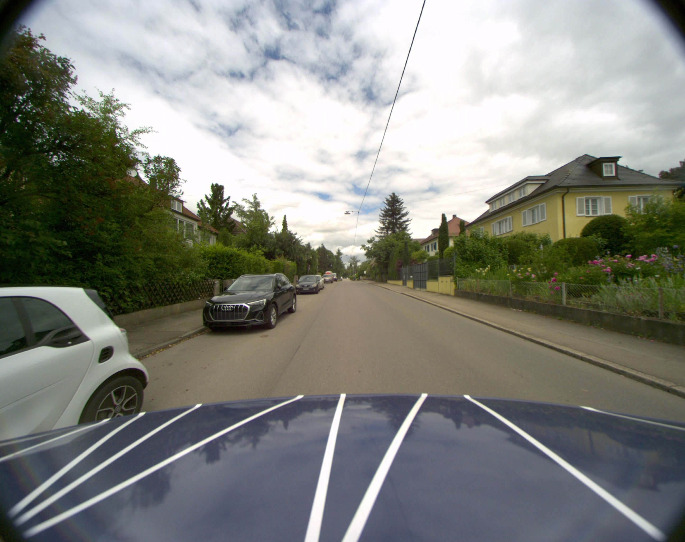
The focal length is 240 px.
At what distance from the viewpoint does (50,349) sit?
198 cm

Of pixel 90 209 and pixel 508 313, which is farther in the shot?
pixel 508 313

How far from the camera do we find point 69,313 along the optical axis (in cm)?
215

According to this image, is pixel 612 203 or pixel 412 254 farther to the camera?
pixel 412 254

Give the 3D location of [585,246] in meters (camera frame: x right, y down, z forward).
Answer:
(12.89, -1.44, 12.83)

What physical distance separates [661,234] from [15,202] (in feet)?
70.6

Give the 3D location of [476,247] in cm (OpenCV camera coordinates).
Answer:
(722, -141, 1304)

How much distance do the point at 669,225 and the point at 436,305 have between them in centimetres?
1126

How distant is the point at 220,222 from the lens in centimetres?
3286

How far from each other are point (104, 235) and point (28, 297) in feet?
6.49

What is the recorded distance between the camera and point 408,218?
171 ft

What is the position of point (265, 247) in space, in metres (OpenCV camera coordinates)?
(-9.38, -3.16, 28.72)

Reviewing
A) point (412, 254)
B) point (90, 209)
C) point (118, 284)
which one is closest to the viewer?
point (90, 209)

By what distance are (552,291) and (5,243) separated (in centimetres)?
1252

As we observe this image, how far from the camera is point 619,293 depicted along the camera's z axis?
18.9ft

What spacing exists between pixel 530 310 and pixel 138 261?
38.8 ft

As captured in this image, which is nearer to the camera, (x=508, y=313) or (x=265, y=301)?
(x=265, y=301)

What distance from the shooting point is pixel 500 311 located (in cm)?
885

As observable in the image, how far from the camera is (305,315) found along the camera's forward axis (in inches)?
376

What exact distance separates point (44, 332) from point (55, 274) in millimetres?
5229

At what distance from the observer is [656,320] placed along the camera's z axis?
4.80 meters

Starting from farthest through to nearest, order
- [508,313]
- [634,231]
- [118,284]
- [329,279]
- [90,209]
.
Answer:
[329,279] → [634,231] → [508,313] → [118,284] → [90,209]

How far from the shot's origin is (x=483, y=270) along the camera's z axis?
12809 millimetres
